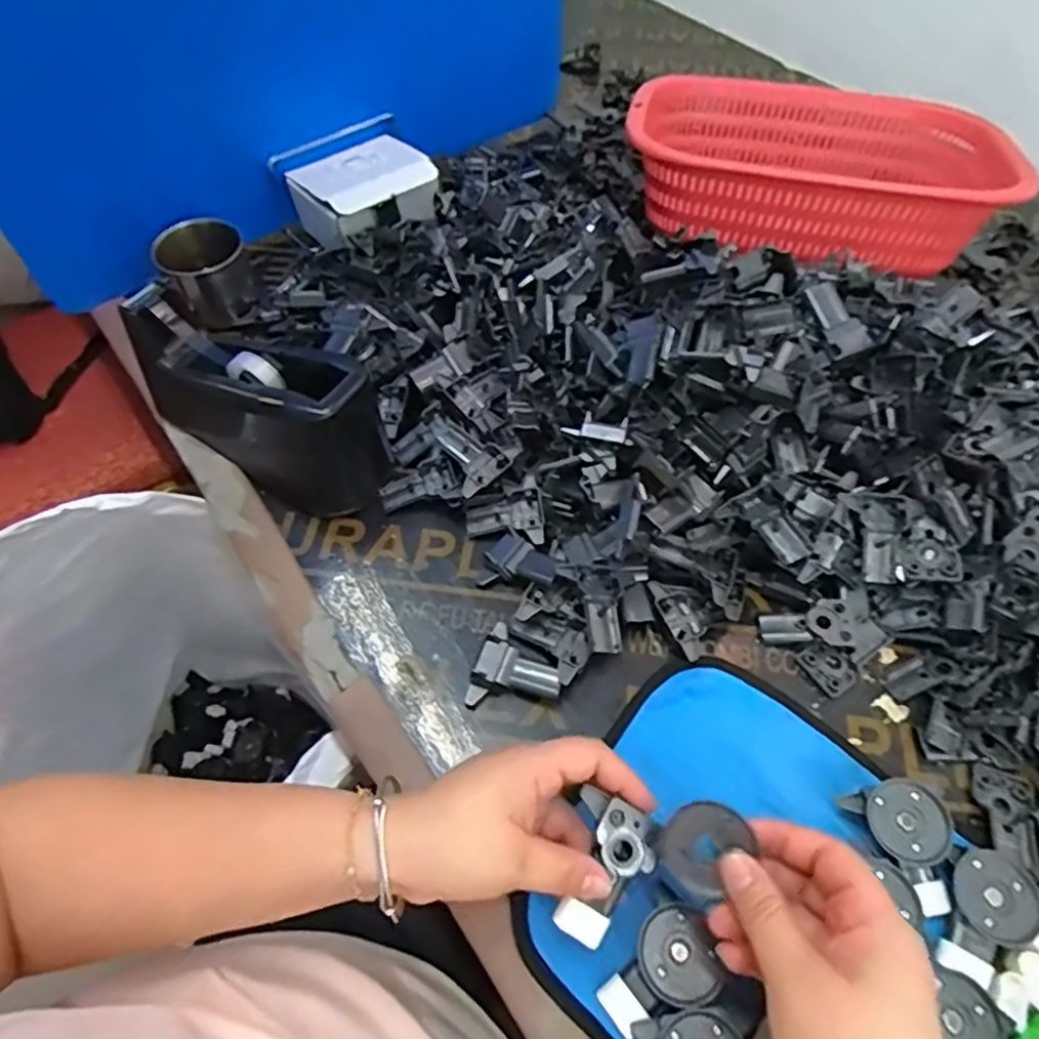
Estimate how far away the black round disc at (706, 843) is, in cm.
30.8
